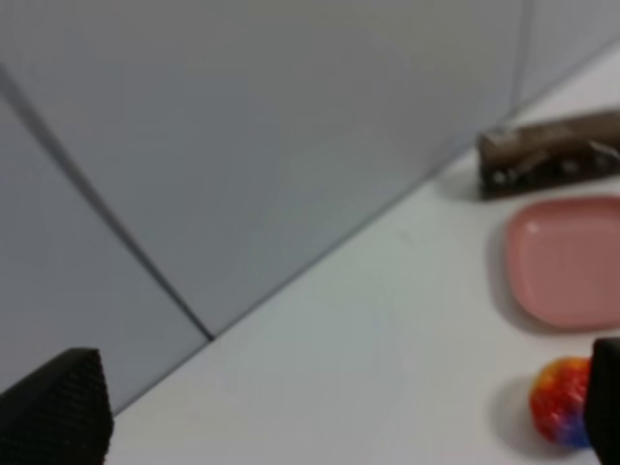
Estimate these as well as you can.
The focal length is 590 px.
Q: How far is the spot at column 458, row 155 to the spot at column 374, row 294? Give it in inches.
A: 7.4 inches
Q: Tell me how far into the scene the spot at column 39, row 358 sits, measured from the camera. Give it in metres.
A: 0.431 metres
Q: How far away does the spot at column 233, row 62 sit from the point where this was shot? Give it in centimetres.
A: 38.3 centimetres
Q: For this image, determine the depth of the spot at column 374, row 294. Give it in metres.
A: 0.539 metres
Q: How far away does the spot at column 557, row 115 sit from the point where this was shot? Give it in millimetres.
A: 637 millimetres
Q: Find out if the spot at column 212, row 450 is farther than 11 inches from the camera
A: yes
